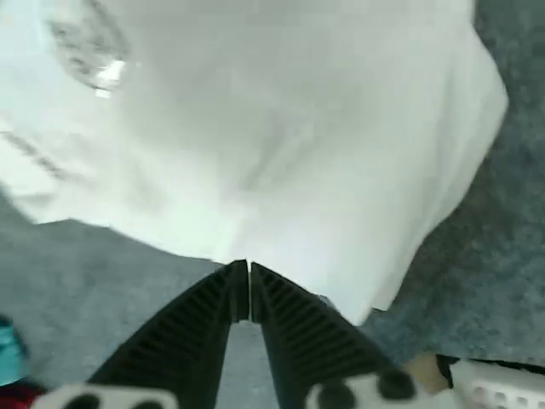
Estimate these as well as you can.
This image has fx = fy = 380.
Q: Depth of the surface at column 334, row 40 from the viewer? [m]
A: around 0.153 meters
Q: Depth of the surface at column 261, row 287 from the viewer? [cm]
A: around 11.8 centimeters
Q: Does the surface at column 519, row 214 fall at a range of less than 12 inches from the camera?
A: yes
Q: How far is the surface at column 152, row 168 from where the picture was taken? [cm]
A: around 17.1 centimeters
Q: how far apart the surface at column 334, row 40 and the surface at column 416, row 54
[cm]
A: around 3.3 centimeters
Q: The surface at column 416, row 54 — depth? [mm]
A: around 152 millimeters
